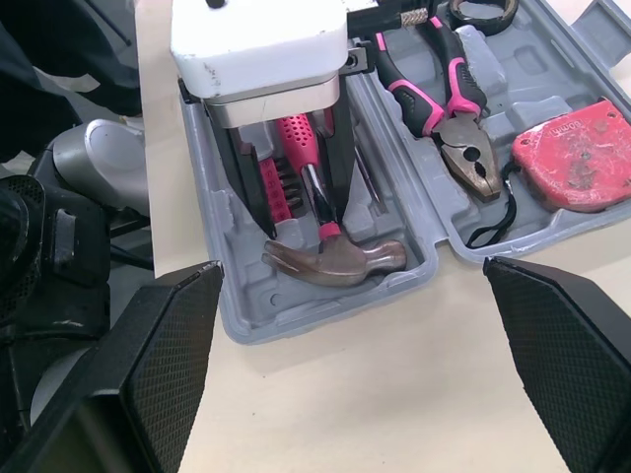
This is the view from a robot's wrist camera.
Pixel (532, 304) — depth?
8.0cm

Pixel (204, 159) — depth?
24.8cm

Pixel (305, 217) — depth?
22.0cm

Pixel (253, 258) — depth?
22.4cm

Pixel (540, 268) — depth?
8.2cm

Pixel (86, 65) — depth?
85.6cm

